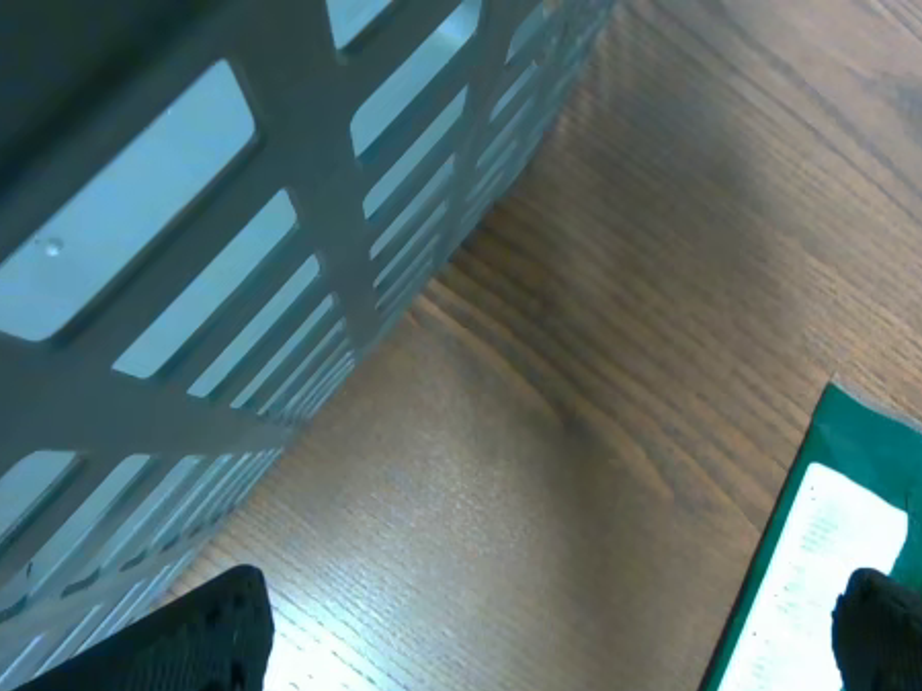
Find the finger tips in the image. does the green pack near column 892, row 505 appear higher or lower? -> higher
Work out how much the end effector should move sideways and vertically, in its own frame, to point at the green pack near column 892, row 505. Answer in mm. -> right: 159 millimeters, down: 117 millimeters
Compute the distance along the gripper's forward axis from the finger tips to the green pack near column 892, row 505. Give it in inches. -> approx. 6.9 inches
